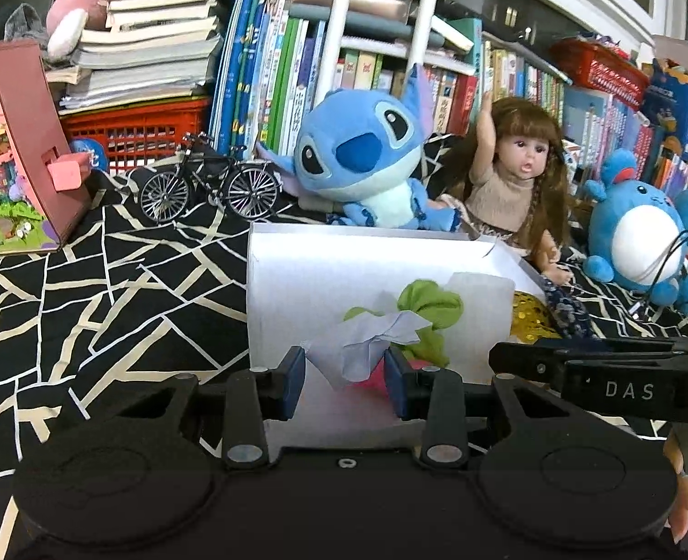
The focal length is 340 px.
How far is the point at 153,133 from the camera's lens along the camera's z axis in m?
0.362

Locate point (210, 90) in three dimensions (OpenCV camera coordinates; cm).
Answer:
(-17.3, -24.3, 36.7)

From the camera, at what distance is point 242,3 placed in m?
0.303

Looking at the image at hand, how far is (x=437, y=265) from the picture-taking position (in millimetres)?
367

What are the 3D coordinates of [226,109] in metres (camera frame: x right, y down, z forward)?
(-0.152, -0.218, 0.383)

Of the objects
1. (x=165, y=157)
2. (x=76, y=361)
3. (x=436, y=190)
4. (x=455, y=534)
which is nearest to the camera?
(x=455, y=534)

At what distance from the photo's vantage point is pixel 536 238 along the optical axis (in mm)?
422

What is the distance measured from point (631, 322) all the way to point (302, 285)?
44.8 centimetres

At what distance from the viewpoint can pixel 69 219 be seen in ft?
0.988

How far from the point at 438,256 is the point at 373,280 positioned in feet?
0.314

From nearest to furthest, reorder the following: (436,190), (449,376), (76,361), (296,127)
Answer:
(449,376), (76,361), (296,127), (436,190)

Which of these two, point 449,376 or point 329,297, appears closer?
point 449,376

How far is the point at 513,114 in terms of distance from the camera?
0.352 metres

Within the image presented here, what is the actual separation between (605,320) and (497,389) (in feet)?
1.320

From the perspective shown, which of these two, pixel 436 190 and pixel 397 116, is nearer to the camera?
pixel 397 116

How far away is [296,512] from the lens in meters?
0.044

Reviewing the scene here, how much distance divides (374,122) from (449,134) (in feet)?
0.560

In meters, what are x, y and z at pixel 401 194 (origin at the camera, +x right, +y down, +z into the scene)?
(0.065, -0.098, 0.380)

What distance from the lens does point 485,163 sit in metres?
0.401

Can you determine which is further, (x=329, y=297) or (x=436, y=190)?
(x=436, y=190)

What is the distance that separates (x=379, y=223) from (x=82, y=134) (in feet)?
1.392

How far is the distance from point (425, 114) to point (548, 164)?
0.595 ft

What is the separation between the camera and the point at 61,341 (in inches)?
7.54
